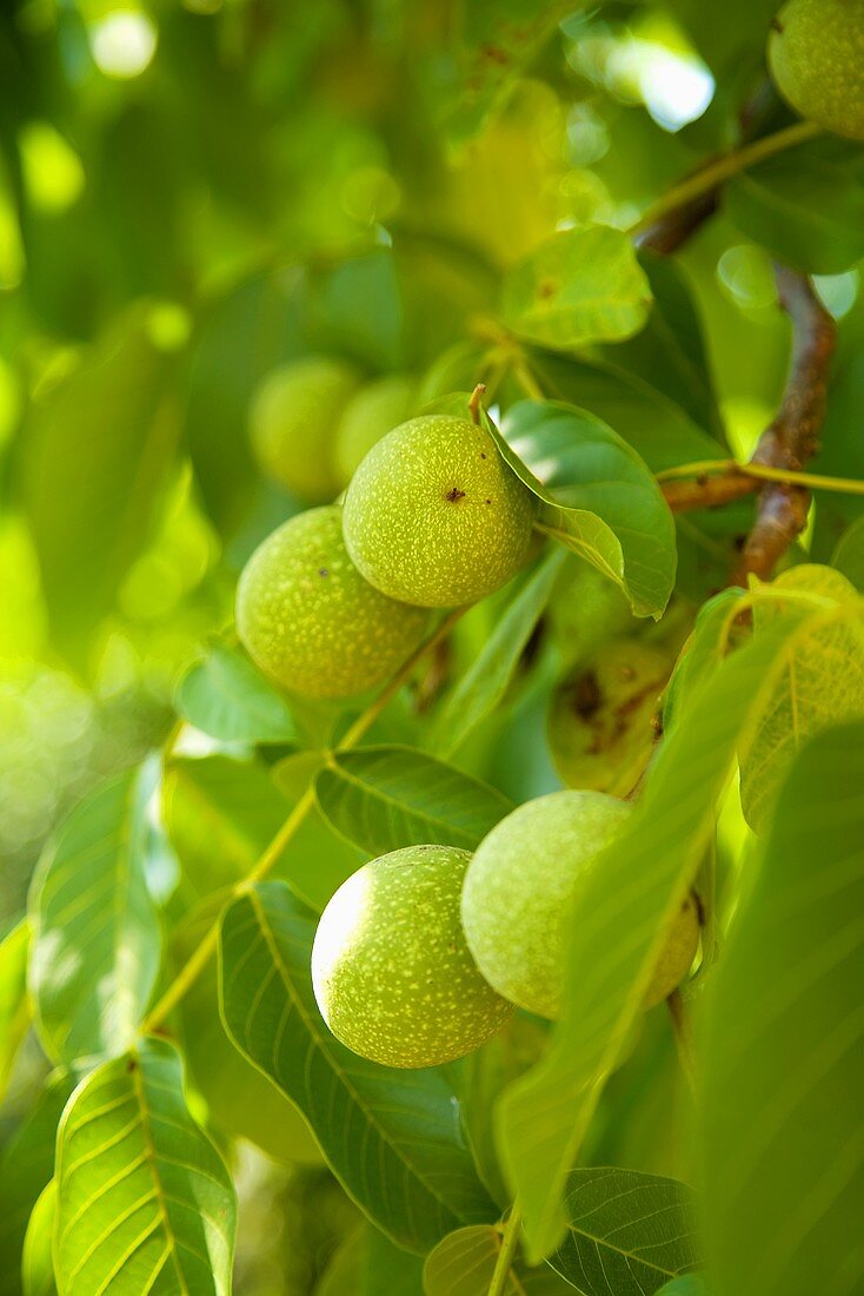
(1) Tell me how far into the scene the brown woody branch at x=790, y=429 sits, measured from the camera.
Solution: 17.9 in
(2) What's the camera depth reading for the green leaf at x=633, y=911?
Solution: 11.6 in
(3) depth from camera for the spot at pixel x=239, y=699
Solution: 18.0 in
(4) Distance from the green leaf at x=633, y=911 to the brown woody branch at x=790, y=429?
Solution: 7.8 in
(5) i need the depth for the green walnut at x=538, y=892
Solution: 12.8 in
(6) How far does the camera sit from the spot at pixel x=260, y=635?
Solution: 16.5 in
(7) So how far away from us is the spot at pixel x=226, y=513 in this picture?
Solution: 24.2 in
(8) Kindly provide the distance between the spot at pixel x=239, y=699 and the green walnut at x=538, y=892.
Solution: 6.0 in
